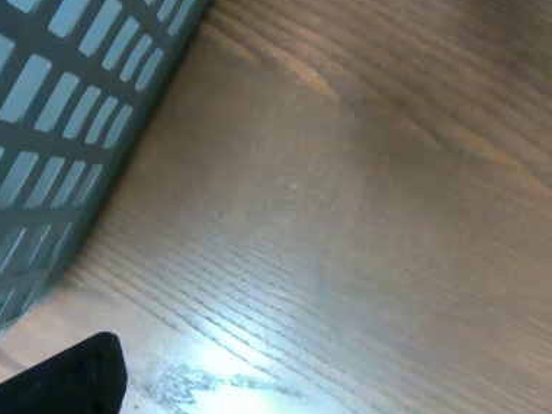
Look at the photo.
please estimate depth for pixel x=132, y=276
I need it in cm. 32.8 centimeters
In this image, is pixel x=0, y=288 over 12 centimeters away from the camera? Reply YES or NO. YES
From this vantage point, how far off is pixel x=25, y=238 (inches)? 9.6 inches
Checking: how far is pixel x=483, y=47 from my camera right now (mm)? 298 millimeters
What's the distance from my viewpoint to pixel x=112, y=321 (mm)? 329 millimeters
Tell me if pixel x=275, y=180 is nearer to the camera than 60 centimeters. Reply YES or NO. YES
